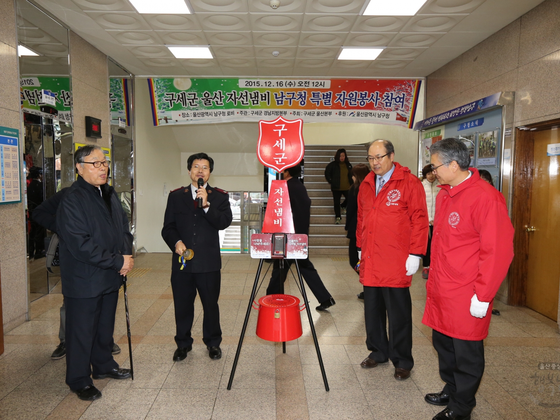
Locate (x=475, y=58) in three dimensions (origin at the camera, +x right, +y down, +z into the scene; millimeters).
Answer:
(2631, -2028, 5155)

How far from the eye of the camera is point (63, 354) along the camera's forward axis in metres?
3.06

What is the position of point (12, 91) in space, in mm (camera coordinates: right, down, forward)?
(-2555, -1130, 3622)

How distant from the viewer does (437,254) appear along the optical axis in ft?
7.46

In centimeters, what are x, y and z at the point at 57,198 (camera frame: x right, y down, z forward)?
(-163, -8, 278)

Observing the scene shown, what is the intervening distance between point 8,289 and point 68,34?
3.15 m

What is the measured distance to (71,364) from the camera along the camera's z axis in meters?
2.44

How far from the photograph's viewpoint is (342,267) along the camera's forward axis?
248 inches

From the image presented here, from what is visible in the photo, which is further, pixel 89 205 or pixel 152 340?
pixel 152 340

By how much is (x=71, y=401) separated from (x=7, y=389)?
0.51 meters

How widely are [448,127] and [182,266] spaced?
4591 millimetres

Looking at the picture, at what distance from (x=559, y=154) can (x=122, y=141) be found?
6041mm

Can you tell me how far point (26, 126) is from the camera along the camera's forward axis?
12.7 feet

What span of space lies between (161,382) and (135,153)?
16.7 ft

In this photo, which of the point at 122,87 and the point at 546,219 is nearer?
the point at 546,219

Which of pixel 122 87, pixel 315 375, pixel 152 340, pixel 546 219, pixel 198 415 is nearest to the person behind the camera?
pixel 198 415

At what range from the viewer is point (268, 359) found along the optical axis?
308 centimetres

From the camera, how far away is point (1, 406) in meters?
2.38

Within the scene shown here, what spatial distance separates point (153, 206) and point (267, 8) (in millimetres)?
5009

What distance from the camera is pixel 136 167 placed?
6955 millimetres

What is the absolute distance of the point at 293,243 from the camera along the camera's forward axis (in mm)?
2556

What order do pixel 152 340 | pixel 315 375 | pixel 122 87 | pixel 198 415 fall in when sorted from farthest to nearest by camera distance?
pixel 122 87, pixel 152 340, pixel 315 375, pixel 198 415

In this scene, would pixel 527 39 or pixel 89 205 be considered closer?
pixel 89 205
